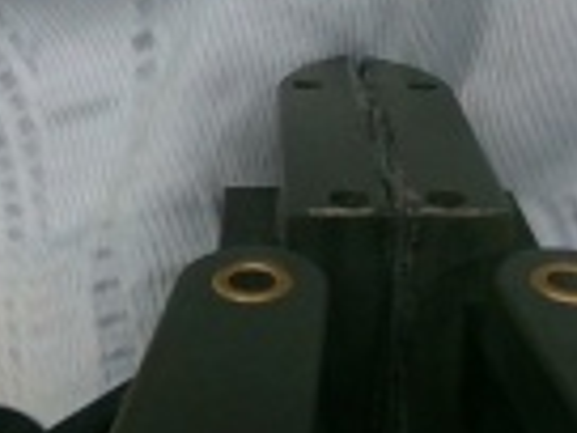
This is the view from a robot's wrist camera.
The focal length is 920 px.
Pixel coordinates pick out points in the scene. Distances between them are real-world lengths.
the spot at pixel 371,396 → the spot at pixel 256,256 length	18 millimetres.
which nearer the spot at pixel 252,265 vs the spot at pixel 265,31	The spot at pixel 252,265.
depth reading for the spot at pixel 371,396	87 millimetres.
